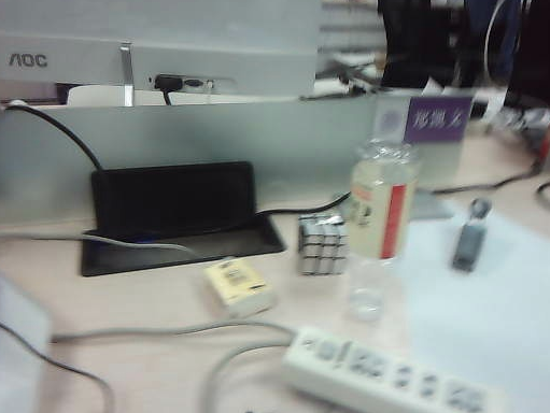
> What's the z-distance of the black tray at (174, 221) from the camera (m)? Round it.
0.71 metres
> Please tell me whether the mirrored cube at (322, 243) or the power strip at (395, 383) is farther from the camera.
the mirrored cube
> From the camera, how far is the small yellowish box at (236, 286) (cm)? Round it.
55 centimetres
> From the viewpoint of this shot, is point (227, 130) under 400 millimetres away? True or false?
false
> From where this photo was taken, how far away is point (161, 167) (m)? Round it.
0.71 metres
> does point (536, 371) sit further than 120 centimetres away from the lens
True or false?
false
